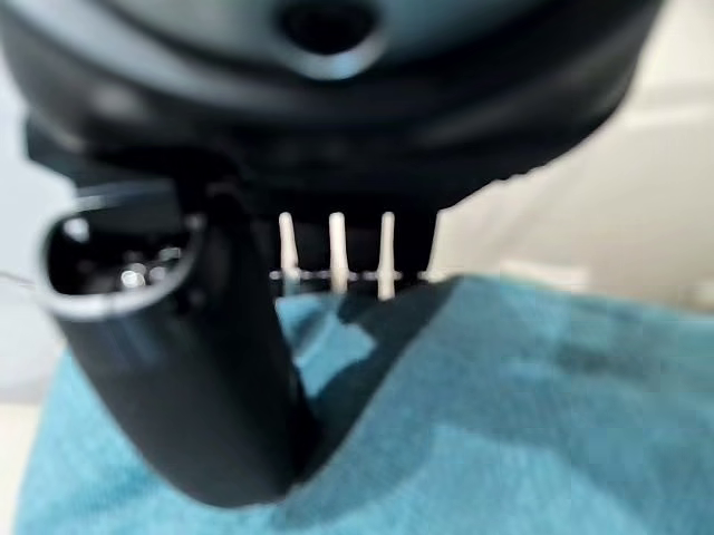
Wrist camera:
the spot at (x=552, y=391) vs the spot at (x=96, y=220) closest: spot at (x=96, y=220)
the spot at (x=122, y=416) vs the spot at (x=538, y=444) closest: spot at (x=122, y=416)
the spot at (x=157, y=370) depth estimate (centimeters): 6.3
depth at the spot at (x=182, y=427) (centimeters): 7.3
